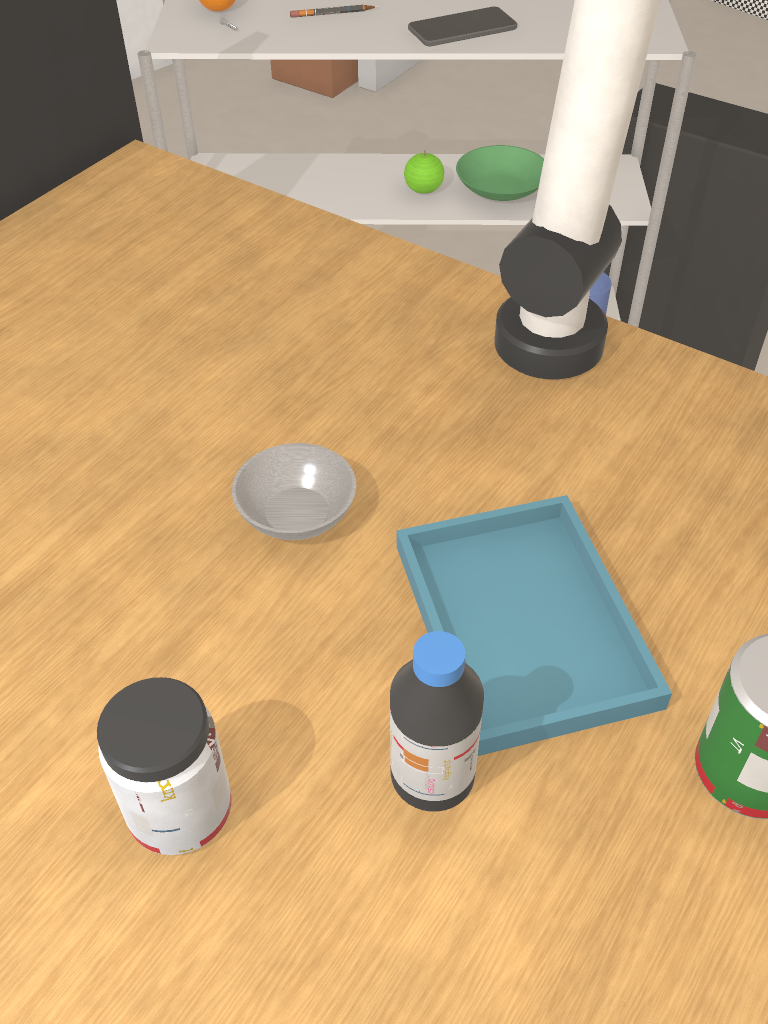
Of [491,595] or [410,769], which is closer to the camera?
[410,769]

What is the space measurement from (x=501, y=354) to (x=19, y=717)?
532mm

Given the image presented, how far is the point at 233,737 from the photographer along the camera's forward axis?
723 mm

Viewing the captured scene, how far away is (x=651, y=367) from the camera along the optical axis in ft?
3.230

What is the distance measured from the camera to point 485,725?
2.377 ft

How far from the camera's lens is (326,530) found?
0.824 m

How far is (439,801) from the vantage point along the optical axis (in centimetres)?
67.5

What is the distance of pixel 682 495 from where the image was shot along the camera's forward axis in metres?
0.873

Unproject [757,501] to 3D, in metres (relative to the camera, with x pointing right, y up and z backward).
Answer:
(0.310, 0.009, -0.868)

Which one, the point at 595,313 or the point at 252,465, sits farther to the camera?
the point at 595,313

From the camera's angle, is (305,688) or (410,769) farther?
(305,688)

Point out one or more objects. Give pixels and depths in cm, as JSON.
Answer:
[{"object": "tray", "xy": [533, 621], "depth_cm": 78.4}, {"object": "bottle", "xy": [435, 724], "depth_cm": 61.1}]

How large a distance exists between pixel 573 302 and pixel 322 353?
0.246 metres

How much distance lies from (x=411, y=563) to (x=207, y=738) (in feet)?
0.797

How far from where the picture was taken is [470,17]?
62.02 inches

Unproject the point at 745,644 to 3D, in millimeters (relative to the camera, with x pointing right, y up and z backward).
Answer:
(222, -81, -642)

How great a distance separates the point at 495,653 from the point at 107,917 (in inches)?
12.41

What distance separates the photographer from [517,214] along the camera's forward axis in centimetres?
172.4
